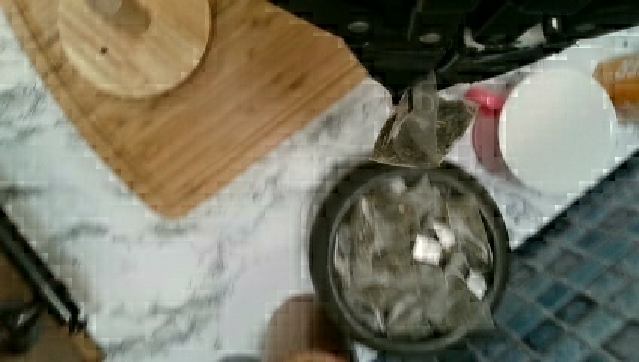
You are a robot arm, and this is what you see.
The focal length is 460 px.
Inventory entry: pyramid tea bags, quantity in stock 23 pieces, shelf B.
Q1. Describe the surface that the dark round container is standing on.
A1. It is standing on a white surface with grey marble-like veining.

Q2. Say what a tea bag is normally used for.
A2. A tea bag is normally used for brewing tea in hot water.

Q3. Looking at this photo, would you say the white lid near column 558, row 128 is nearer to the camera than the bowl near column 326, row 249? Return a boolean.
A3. False

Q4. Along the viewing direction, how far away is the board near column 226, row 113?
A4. Maybe 47.2 cm.

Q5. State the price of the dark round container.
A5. Can't tell from the photo.

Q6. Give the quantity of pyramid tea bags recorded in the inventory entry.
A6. The inventory entry records 23 pieces.

